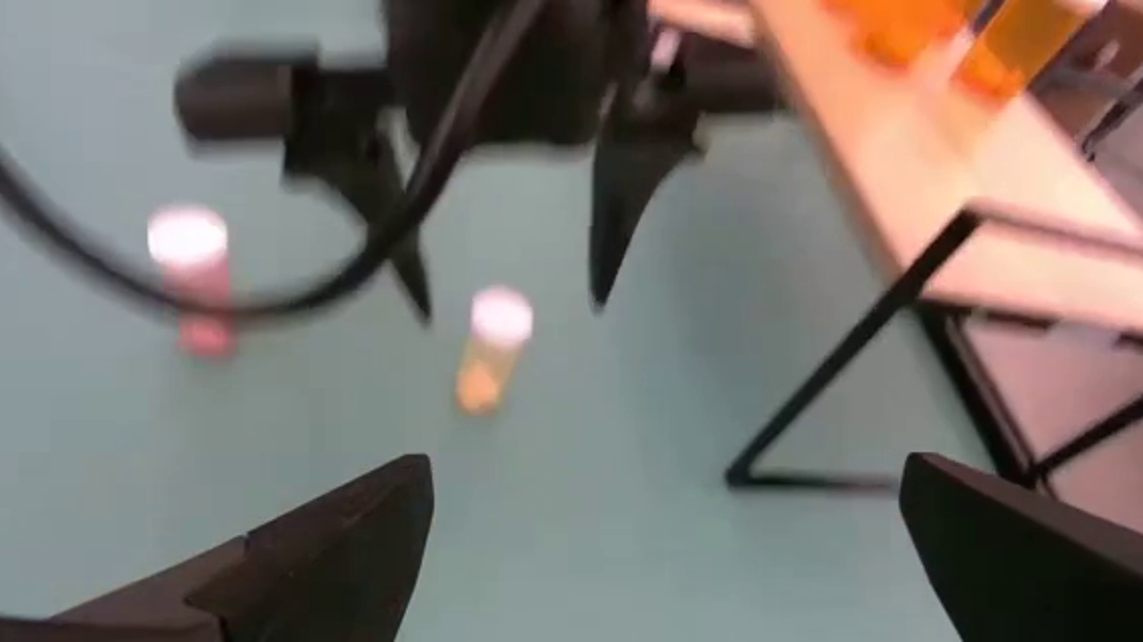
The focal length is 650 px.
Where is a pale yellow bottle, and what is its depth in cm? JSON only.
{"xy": [503, 311], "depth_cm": 28.1}
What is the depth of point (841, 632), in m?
0.303
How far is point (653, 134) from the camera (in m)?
0.218
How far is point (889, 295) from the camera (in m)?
0.234
